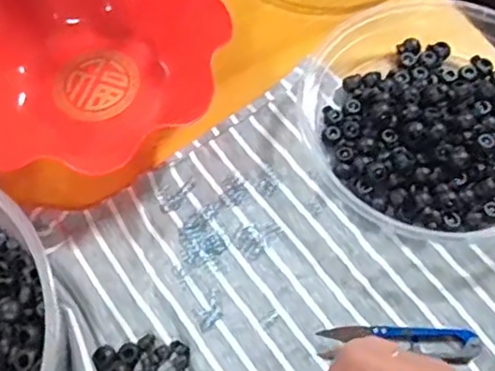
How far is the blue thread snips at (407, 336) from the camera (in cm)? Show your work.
Opposite edges: (317, 337), (481, 342)
True size ≈ 10.9 cm
Apparent size = √((481 - 317)² + (342 - 337)²) = 164 px
Focal length ≈ 620 px
Depth = focal length × true size / apparent size = 620 × 10.9 / 164 = 41.2 cm
